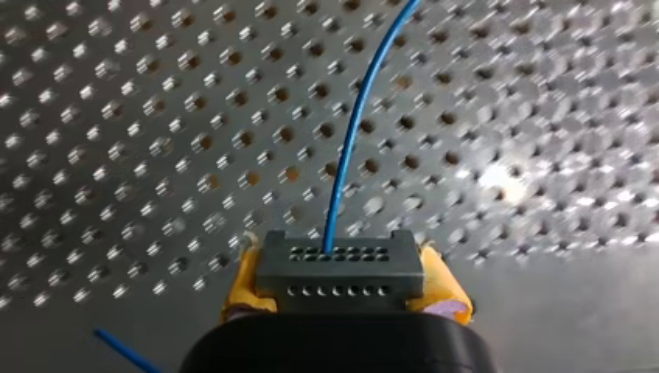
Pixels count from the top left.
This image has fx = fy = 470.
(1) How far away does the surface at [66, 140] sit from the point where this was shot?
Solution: roughly 228 mm
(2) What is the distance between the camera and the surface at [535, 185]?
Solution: roughly 232 mm
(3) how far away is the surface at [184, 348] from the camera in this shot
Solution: roughly 236 mm
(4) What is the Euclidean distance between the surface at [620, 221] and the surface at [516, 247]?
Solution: roughly 53 mm
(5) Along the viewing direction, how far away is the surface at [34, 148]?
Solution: roughly 228 mm
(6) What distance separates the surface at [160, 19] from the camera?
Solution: roughly 224 mm
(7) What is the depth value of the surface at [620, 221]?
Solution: roughly 234 mm
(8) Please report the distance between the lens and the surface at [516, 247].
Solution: roughly 234 mm
